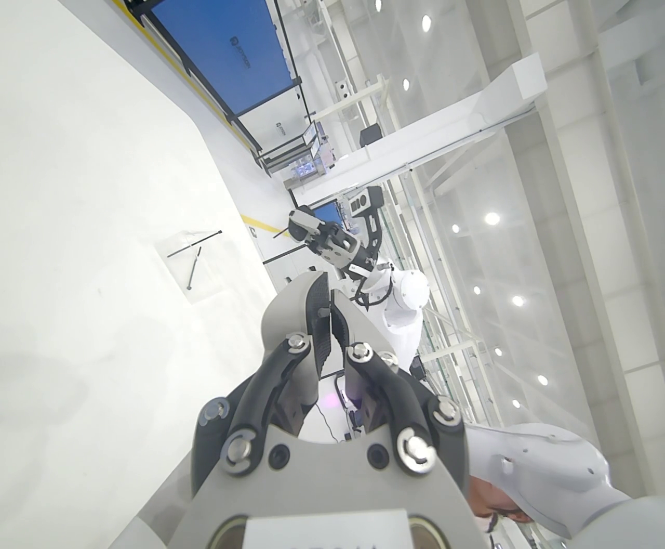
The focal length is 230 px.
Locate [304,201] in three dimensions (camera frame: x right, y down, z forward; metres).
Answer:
(-0.281, -1.076, 3.238)

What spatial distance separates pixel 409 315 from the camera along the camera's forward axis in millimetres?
398

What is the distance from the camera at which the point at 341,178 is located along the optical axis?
309.1cm

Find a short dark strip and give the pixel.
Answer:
(284,231)

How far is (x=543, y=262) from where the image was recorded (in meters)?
3.035

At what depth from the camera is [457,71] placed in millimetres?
3005

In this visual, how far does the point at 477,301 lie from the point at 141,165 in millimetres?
4807

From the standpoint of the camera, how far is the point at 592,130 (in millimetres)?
2351

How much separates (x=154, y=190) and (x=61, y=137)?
4.13 inches

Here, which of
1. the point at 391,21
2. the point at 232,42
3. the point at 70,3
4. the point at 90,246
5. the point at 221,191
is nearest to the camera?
the point at 90,246

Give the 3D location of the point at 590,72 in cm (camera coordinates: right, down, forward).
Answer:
(261.2, -202.4, 227.5)

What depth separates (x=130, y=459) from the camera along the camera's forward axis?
0.192 m

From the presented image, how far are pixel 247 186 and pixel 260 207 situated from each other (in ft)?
0.687

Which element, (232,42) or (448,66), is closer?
(232,42)

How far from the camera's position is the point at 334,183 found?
3.115 meters

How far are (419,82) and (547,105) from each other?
5.842 feet

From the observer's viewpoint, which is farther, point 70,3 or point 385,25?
point 385,25

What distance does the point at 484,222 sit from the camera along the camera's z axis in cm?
349.3
